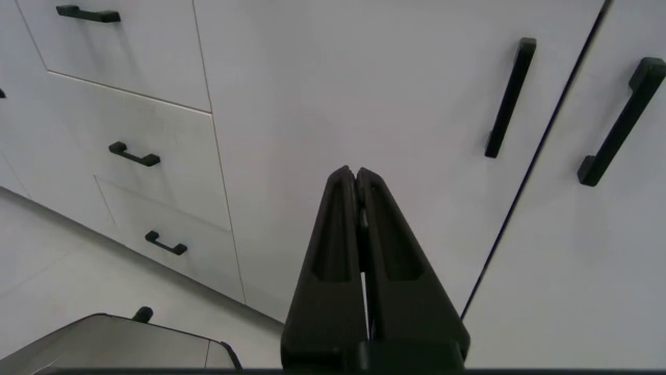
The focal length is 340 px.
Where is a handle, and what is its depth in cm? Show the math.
Pixel: (528, 42)
Edge pixels: (491, 158), (530, 38)
Size in the image = sqrt((530 - 491)**2 + (158 - 38)**2) = 126 px
Physical size ~ 9.7 cm
Depth = focal length * physical size / size in the image = 340 * 9.7 / 126 = 26.2 cm
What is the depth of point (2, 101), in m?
0.72
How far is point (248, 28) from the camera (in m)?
0.36
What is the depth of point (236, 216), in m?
0.55
